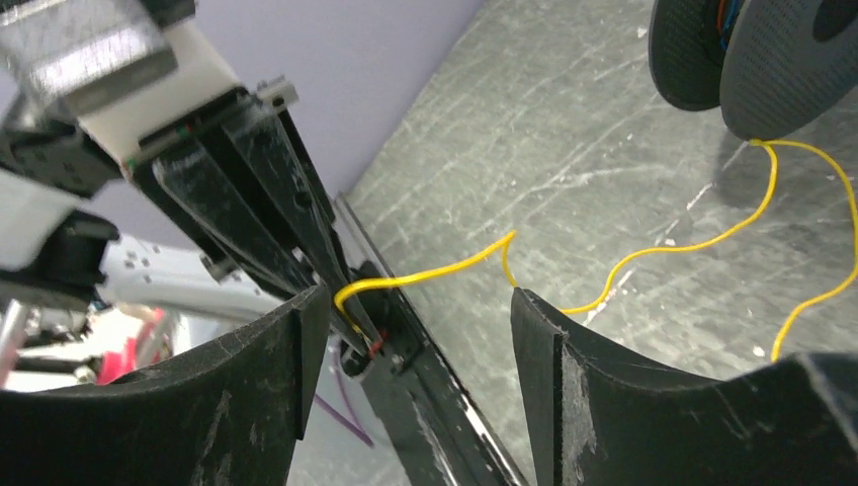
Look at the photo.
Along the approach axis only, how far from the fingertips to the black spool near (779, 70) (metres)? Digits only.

0.192

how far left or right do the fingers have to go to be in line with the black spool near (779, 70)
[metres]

0.233 to the right

